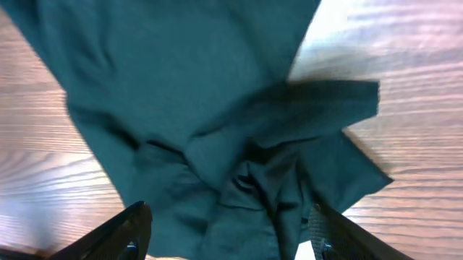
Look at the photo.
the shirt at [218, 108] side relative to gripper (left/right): Left
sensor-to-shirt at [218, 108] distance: 219mm
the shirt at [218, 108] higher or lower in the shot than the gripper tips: Higher
